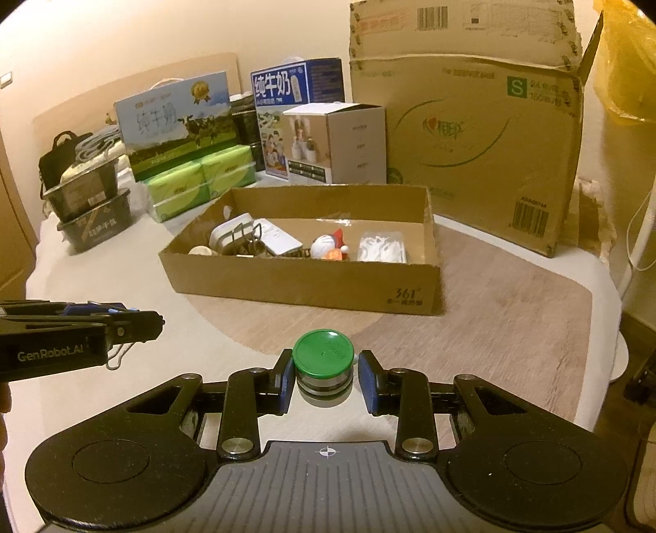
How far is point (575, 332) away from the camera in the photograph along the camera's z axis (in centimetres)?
26.1

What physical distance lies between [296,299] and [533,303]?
0.29 meters

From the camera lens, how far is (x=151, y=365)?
28.7 cm

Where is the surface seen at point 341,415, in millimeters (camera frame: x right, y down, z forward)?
(12, 124, 235)

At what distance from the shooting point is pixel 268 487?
4.4 centimetres

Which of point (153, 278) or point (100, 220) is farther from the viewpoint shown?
point (100, 220)

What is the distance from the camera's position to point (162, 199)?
1.913ft

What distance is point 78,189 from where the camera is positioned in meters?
0.50

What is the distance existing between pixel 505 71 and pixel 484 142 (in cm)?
11.6

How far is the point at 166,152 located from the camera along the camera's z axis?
0.60 metres

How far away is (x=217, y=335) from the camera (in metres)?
0.32

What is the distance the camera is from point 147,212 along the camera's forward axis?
2.219ft

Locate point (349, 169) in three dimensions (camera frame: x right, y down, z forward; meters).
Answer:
(0.036, -0.161, 0.490)

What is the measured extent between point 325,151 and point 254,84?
1.192 ft

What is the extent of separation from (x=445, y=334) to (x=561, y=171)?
0.28 m

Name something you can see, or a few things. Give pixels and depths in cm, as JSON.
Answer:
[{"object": "small jar", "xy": [323, 355], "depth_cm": 12.9}]

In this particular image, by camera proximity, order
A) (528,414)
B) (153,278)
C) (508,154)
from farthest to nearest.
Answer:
(153,278) > (508,154) > (528,414)
